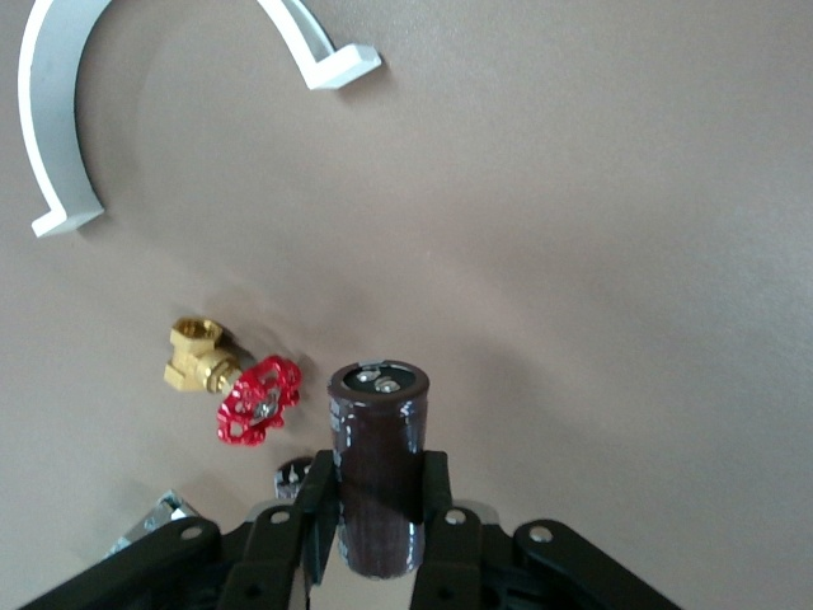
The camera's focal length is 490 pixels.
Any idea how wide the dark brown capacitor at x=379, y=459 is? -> 1.1 in.
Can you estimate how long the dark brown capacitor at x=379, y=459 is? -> 2.7 in.
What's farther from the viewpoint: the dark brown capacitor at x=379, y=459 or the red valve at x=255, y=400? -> The red valve.
